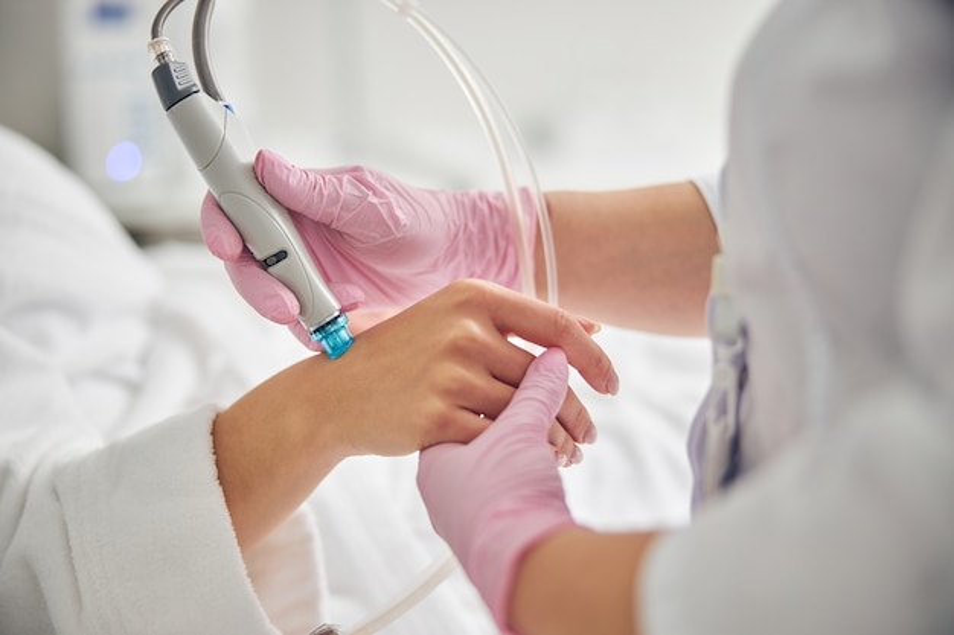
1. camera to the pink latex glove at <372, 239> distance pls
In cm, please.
69.0 cm.
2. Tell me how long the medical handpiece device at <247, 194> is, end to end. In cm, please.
16.5 cm.
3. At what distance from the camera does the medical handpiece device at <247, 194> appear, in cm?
64.6 cm.
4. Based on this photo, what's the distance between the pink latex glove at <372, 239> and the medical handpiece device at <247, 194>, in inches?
2.8 in.
